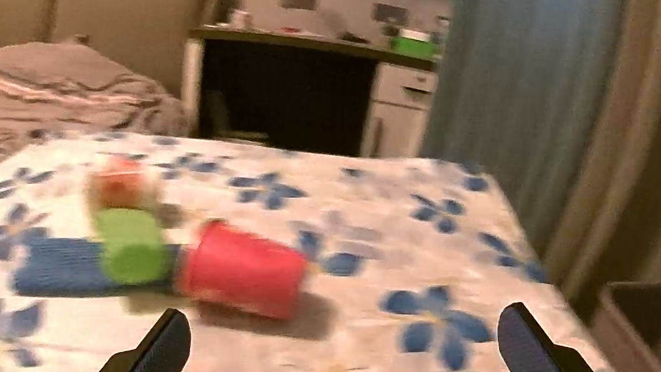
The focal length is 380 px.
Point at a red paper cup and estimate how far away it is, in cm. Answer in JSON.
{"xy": [246, 272], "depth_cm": 26.1}
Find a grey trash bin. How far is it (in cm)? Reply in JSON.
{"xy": [660, 334], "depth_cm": 38.2}
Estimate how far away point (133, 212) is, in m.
0.33
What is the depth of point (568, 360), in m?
0.08
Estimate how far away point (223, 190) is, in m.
0.47
